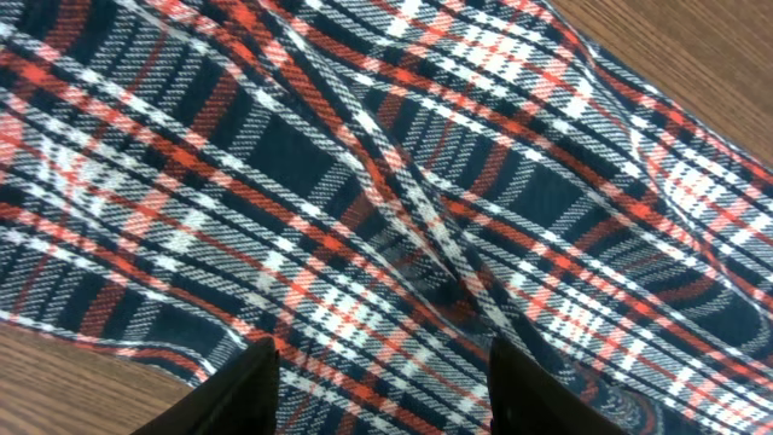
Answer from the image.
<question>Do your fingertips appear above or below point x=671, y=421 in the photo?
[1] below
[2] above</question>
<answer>[2]</answer>
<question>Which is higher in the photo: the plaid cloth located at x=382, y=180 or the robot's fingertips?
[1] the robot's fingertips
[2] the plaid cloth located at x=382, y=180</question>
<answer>[2]</answer>
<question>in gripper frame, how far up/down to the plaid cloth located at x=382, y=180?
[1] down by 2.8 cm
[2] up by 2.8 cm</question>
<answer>[2]</answer>
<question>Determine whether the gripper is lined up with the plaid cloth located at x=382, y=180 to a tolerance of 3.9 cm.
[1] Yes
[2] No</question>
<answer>[1]</answer>
